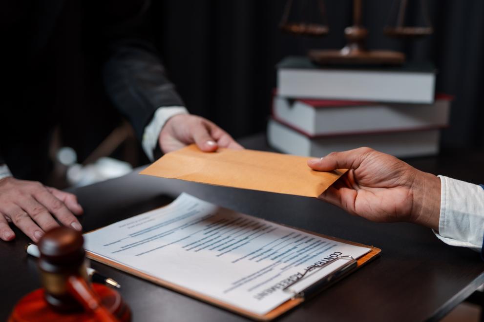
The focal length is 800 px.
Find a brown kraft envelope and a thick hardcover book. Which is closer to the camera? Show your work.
Brown kraft envelope: pixel (245, 170), depth ≈ 100.0 cm
Thick hardcover book: pixel (360, 116), depth ≈ 142.7 cm
Comparison: 100.0 < 142.7
Answer: brown kraft envelope
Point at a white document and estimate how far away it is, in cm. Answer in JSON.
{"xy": [219, 252], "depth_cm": 95.2}
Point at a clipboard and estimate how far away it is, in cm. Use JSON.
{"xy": [291, 289], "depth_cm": 85.8}
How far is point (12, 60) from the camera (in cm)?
149.8
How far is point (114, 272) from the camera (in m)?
0.908
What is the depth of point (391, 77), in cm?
142.0
